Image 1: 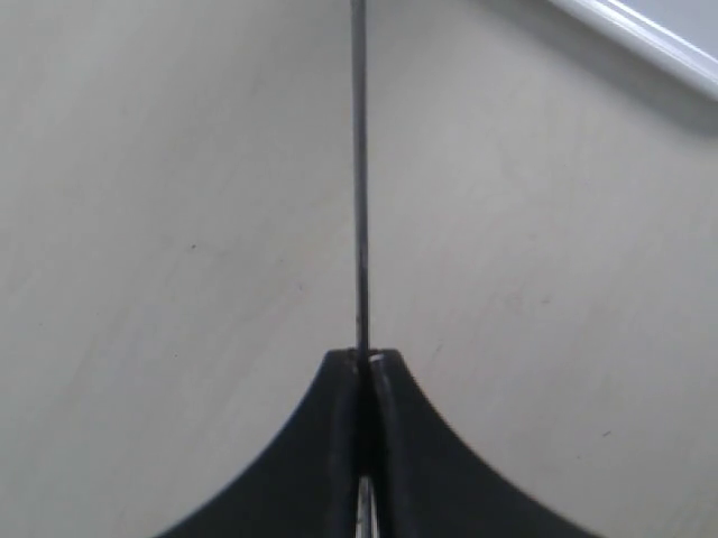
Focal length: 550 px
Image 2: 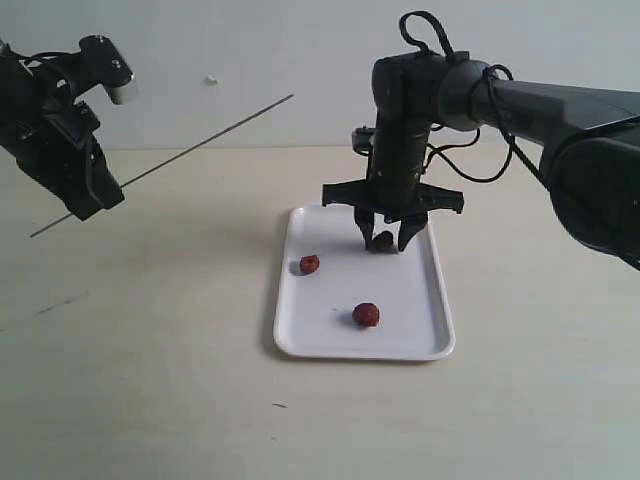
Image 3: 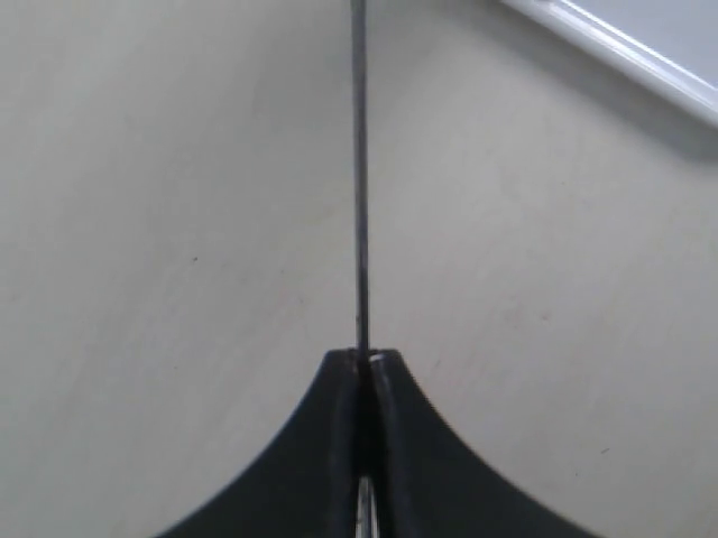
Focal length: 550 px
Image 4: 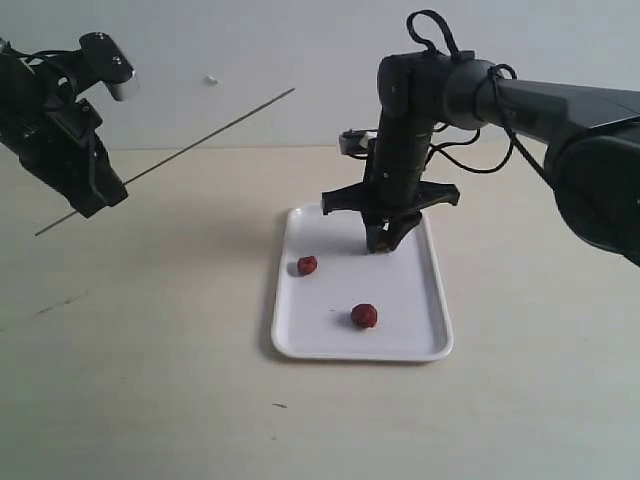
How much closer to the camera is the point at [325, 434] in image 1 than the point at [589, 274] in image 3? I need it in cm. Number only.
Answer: 17.5
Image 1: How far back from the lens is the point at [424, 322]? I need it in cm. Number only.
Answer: 26.7
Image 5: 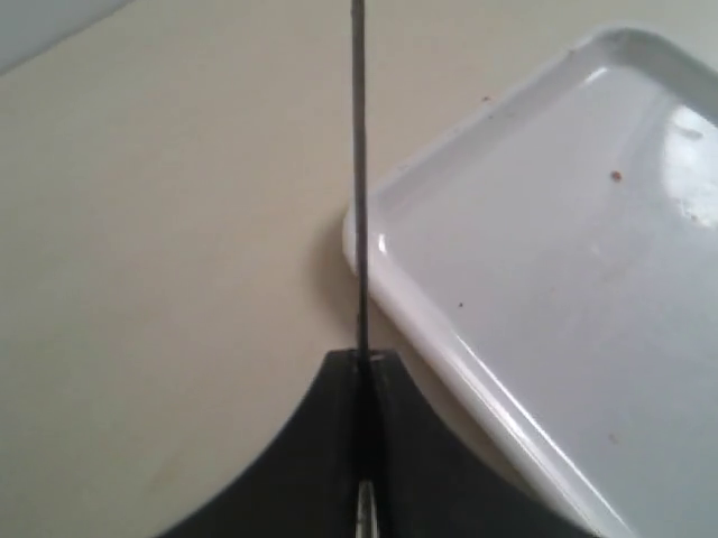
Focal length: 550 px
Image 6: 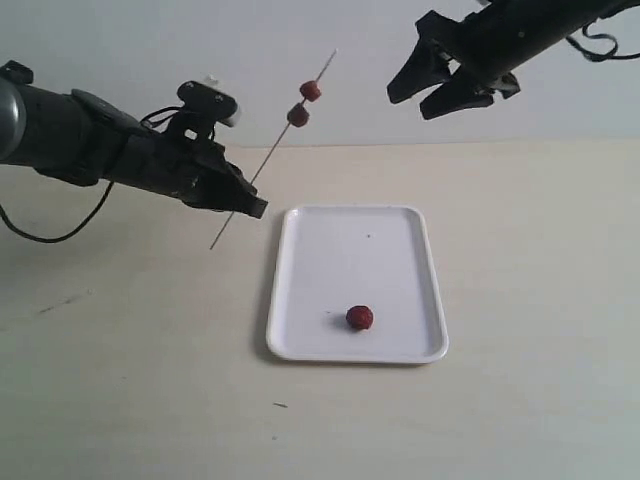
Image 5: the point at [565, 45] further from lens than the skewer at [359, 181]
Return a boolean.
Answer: true
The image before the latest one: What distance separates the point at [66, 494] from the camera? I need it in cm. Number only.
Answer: 18.6
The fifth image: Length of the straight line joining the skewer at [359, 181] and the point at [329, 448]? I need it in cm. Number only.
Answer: 16.7
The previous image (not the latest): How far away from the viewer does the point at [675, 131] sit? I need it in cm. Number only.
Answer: 24.9
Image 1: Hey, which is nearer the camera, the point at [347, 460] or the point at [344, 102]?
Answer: point at [347, 460]
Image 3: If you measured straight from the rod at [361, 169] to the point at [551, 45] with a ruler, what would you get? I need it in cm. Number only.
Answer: 10.7
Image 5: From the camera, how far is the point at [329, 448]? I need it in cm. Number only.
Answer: 7.8
